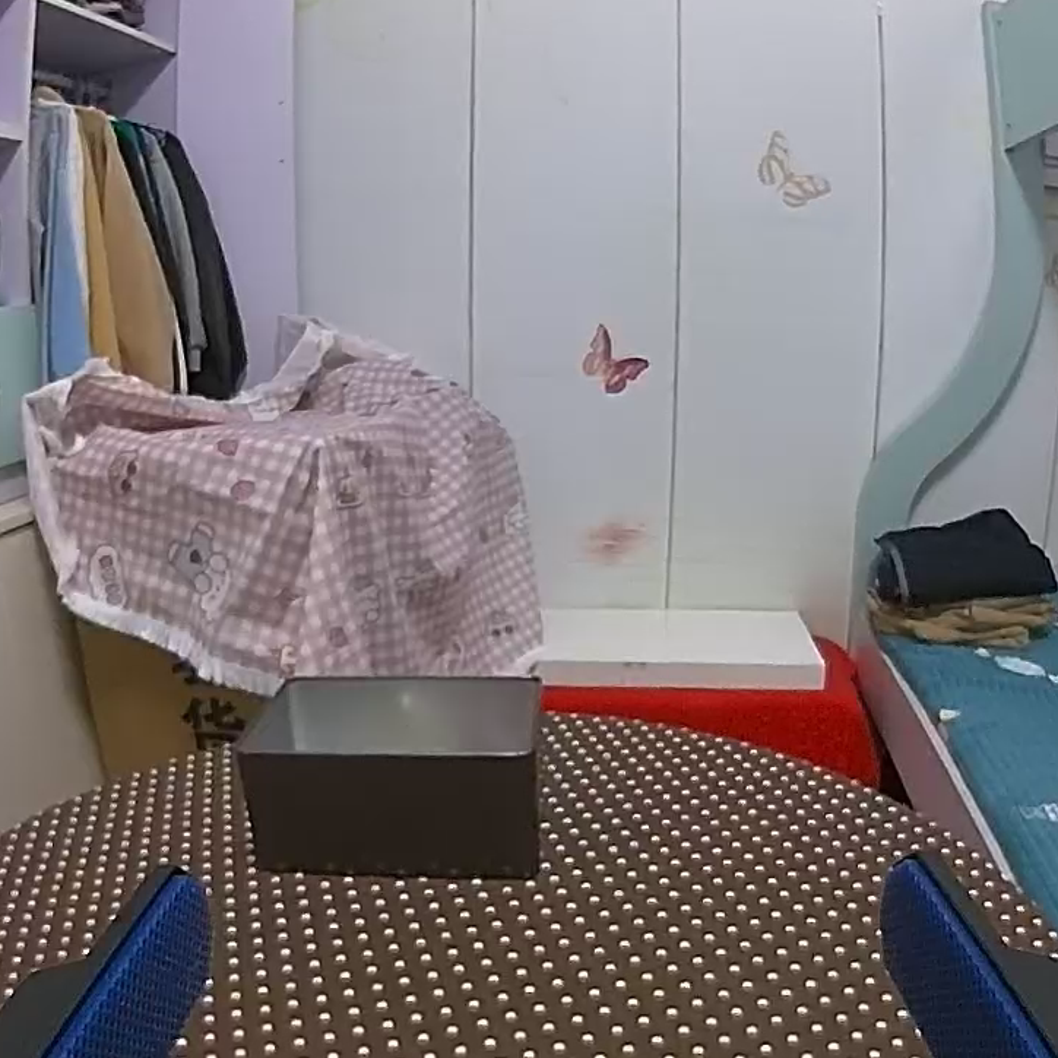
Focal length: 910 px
The camera sees the dark grey box at a depth of 41.4 centimeters.
The dark grey box has a width of 14.4 centimeters.
From the lens, the pink checked cloth is about 106.4 centimeters away.
